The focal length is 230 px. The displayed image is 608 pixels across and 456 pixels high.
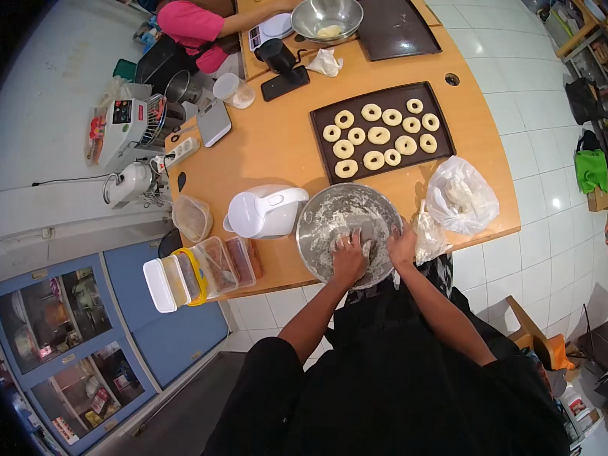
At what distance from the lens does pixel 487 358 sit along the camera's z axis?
0.234m

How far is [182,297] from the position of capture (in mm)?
610

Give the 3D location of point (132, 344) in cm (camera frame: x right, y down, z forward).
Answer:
(-93.4, 58.8, 87.3)

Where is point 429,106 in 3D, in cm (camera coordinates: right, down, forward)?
(34.4, -35.4, 52.9)

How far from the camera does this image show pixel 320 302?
0.496m

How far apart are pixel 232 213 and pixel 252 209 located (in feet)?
0.193

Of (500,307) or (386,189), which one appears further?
(500,307)

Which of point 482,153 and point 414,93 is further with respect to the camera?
point 414,93

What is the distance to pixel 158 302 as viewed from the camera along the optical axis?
563mm

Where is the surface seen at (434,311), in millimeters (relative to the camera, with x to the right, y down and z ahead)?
(241, 156, 367)

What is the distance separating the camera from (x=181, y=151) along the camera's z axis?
79.4 cm

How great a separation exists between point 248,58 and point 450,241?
0.915m

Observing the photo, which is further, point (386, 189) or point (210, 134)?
point (210, 134)

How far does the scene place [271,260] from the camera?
75.4cm

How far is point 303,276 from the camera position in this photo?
741 mm

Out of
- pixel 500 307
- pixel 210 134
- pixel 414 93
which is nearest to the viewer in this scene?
pixel 414 93

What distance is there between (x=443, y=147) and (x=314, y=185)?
38.9 centimetres

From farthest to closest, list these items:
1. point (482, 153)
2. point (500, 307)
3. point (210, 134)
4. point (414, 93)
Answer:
point (500, 307), point (210, 134), point (414, 93), point (482, 153)

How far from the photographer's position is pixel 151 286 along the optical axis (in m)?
0.568

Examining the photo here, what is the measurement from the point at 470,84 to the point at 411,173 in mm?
368

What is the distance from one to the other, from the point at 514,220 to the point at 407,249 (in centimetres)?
39.4

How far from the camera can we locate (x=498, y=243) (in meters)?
1.055

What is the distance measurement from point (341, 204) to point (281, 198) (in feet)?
0.681
